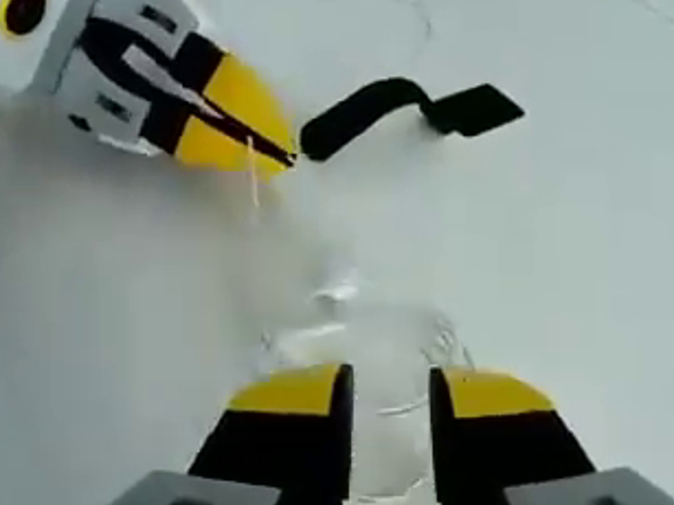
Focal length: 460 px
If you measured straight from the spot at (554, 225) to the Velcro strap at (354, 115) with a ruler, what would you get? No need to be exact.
11 cm
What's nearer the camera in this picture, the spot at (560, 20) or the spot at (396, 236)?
the spot at (396, 236)
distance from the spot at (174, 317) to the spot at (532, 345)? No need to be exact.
14 cm
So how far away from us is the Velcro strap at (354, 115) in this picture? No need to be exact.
21 cm
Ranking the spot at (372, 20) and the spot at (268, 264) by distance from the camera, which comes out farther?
the spot at (372, 20)
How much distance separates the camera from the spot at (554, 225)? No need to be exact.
20 cm
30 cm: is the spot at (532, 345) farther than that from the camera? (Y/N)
N
